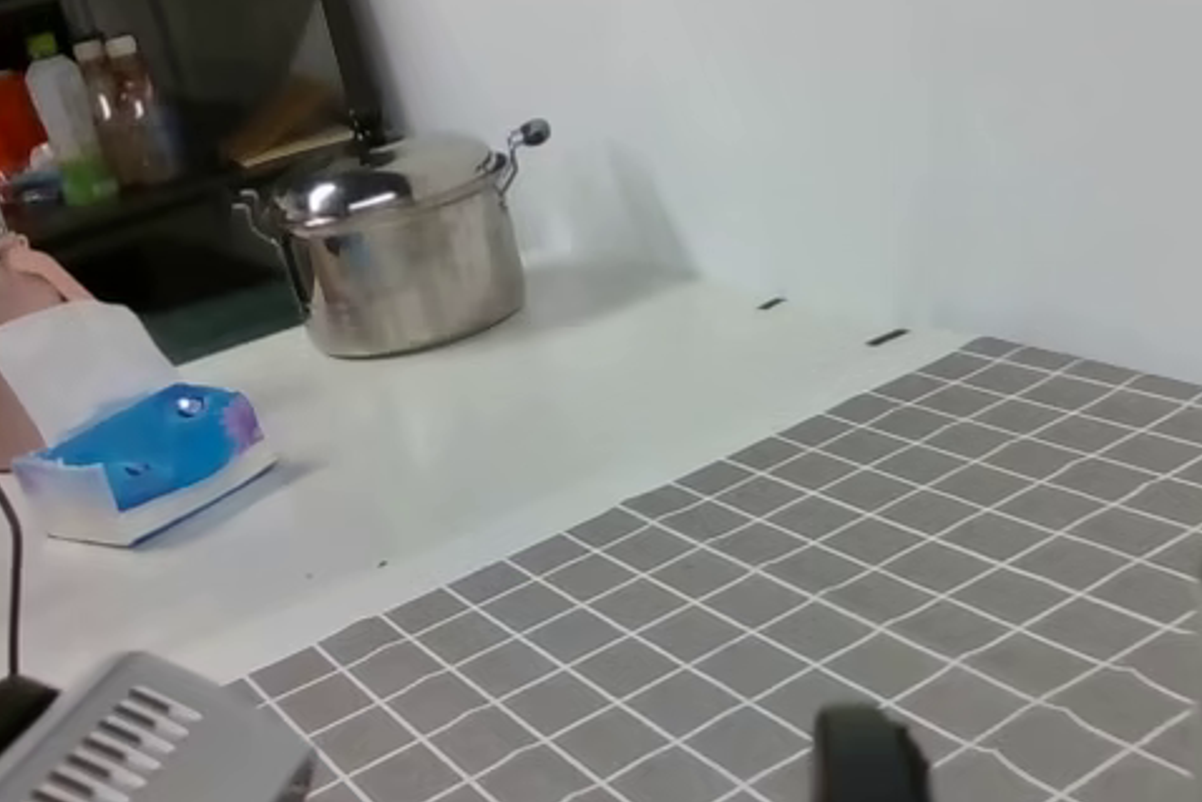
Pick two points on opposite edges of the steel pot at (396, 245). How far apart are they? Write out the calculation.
Real size ≈ 19.2 cm
Opposite edges: (388, 147), (452, 338)
Size in pixels = sqrt((452 - 388)^2 + (338 - 147)^2) = 201 px
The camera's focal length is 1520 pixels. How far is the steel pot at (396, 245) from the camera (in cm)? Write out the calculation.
Depth = focal length * real size / size in pixels = 1520 * 19.2 / 201 = 145.2 cm
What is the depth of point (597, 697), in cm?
71.8
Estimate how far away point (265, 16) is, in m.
2.03
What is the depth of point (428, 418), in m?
1.16
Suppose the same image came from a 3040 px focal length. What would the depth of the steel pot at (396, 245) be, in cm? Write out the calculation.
Depth = focal length * real size / size in pixels = 3040 * 19.2 / 201 = 290.4 cm
